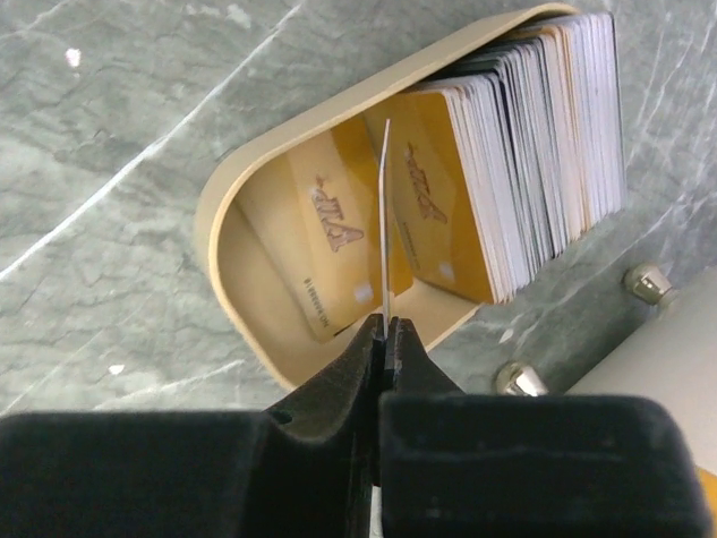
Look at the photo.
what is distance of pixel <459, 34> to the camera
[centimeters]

Around 19.9 cm

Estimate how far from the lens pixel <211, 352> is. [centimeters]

Around 20.8 cm

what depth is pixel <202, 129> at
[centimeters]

Around 18.3 cm

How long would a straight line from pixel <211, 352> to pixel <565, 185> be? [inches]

Around 6.3 in

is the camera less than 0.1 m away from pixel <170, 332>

No

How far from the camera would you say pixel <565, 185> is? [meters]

Around 0.191 m

